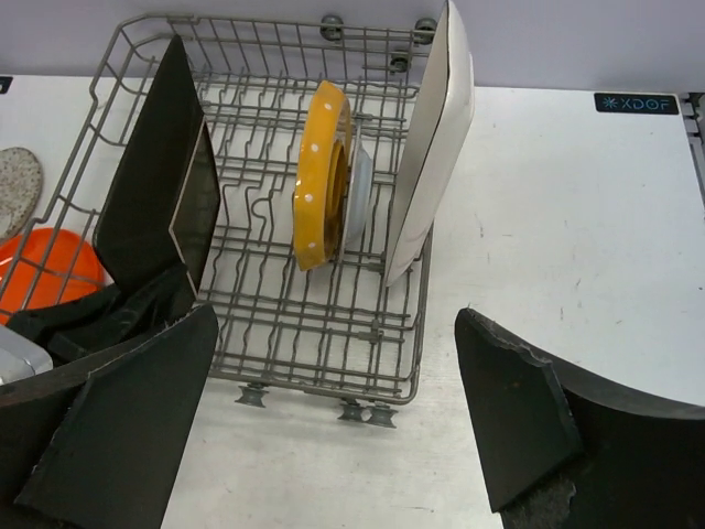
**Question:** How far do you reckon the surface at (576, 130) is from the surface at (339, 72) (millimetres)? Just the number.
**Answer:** 336

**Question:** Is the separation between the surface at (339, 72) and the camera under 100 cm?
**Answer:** yes

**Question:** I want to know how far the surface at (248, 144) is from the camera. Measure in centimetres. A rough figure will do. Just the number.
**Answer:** 59

